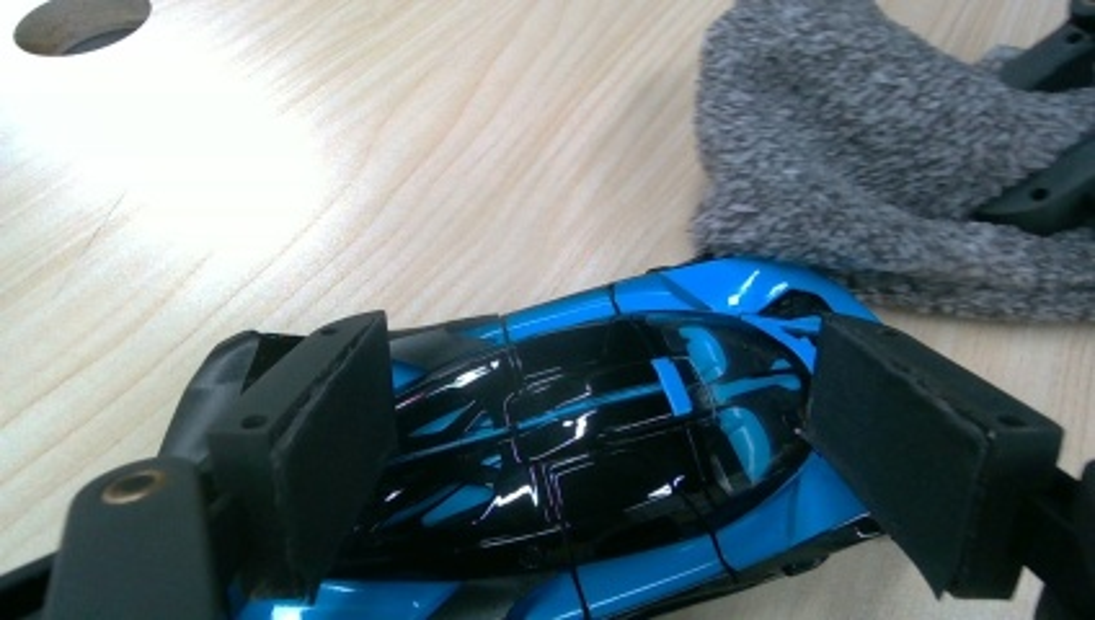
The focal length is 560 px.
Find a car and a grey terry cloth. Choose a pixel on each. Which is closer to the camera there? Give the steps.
Car: pixel (605, 486), depth ≈ 8.6 cm
Grey terry cloth: pixel (869, 135), depth ≈ 13.8 cm
Comparison: 8.6 < 13.8
Answer: car
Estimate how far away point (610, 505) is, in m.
0.085
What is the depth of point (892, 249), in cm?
13.2
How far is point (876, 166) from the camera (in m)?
0.139
